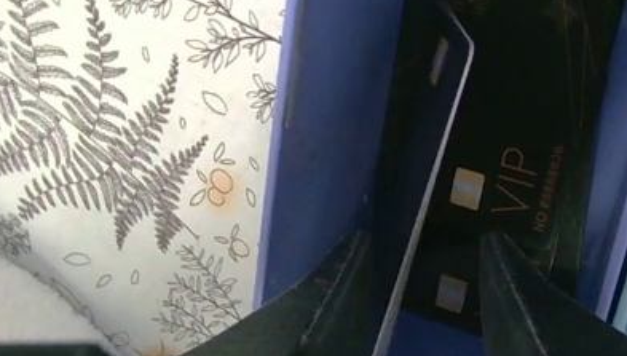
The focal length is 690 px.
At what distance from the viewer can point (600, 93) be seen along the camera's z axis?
0.16 meters

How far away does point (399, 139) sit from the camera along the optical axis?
0.625 ft

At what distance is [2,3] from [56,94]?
0.04 metres

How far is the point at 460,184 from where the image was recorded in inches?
7.37

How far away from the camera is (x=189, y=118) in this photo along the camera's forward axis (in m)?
0.24

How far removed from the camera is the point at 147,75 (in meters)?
0.24

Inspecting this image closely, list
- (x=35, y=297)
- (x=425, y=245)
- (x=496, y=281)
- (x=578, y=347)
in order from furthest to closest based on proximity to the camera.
1. (x=35, y=297)
2. (x=425, y=245)
3. (x=496, y=281)
4. (x=578, y=347)

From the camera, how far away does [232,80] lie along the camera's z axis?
0.23 m

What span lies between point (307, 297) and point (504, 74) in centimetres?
9.5

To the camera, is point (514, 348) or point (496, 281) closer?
point (514, 348)

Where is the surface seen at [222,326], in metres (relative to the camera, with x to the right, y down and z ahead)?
(-0.031, 0.053, 0.260)

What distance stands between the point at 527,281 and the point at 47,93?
0.690ft

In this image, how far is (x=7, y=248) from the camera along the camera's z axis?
297 mm

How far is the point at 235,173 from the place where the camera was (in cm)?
23.9

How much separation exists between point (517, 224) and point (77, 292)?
0.595ft

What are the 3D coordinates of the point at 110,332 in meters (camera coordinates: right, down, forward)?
(-0.076, 0.059, 0.285)

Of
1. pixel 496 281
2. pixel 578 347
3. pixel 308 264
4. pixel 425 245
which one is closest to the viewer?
pixel 578 347

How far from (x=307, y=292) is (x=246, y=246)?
140mm

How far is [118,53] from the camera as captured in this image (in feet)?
0.81

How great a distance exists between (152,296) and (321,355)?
7.83 inches

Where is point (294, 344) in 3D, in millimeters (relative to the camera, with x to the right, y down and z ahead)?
(-2, 20, 87)

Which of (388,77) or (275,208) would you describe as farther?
(388,77)

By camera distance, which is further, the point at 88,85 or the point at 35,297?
the point at 35,297
